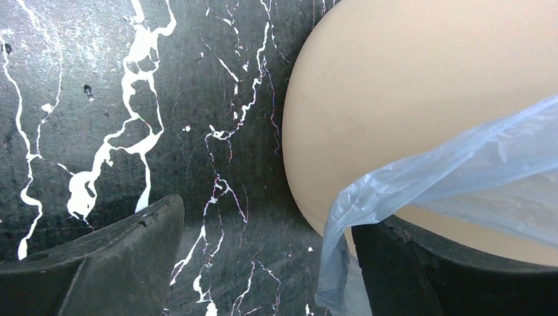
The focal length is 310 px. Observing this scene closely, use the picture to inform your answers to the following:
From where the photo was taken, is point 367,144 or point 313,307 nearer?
point 367,144

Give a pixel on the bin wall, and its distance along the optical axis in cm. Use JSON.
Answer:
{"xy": [430, 83], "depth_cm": 13.5}

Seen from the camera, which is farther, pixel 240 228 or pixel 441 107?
pixel 240 228

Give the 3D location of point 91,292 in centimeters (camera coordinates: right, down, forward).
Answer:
(-4.5, 3.2, 7.1)

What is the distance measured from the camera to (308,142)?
0.598 ft

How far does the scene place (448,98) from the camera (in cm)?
13.0

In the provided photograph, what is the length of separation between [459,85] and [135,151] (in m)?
0.146

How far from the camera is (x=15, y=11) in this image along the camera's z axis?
107 mm

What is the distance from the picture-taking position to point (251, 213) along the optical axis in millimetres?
202

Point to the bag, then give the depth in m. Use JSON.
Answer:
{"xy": [373, 197], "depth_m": 0.124}

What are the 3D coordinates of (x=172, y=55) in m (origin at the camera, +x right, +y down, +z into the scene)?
(-0.052, -0.050, 0.149)

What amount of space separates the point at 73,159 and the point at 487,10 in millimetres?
180

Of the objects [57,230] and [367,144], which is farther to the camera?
[367,144]

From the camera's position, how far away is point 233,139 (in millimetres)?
183

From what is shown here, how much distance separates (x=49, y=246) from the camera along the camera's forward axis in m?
0.123

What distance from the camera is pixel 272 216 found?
0.217m

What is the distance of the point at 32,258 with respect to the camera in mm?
75

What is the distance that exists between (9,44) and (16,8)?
13mm

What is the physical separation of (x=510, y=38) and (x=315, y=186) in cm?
11.3
